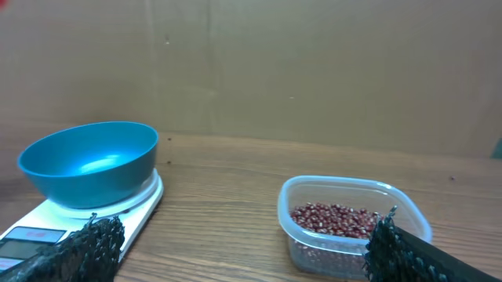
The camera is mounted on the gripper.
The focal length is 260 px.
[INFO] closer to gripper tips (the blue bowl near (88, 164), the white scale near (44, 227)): the white scale
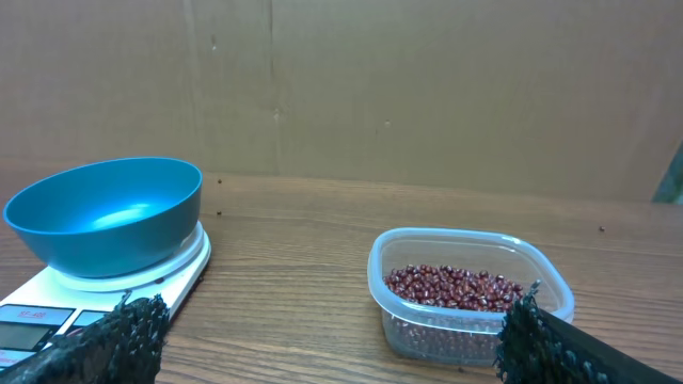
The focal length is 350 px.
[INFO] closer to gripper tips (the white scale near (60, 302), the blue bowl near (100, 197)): the white scale
